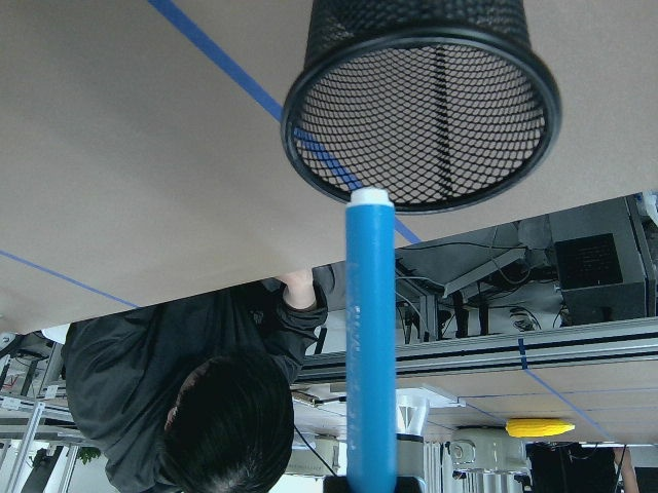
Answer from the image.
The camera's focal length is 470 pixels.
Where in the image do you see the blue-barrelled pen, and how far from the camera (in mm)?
(x=370, y=338), 127 millimeters
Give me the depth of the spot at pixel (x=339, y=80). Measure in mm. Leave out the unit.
187
